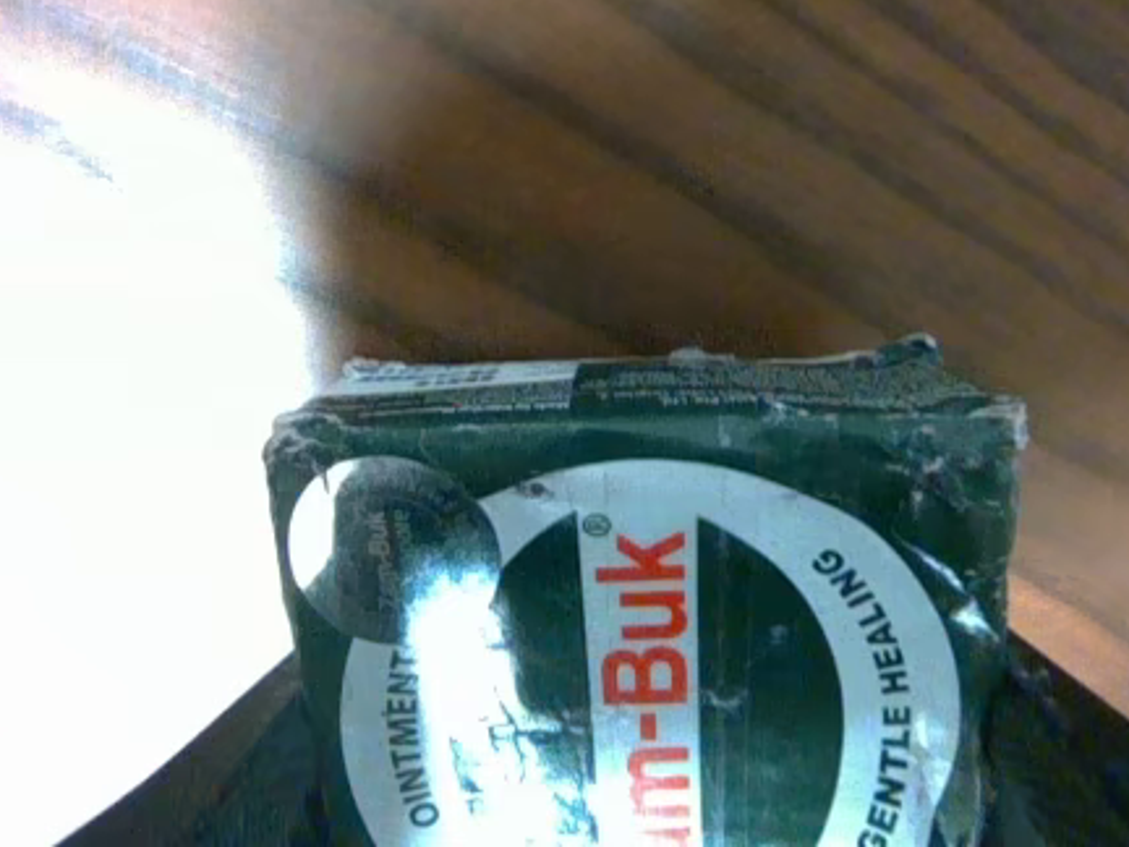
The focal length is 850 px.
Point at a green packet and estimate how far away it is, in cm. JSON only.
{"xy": [644, 563], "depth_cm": 6.3}
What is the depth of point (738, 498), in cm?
6.3
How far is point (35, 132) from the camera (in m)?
0.076
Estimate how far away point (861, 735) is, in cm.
6.8
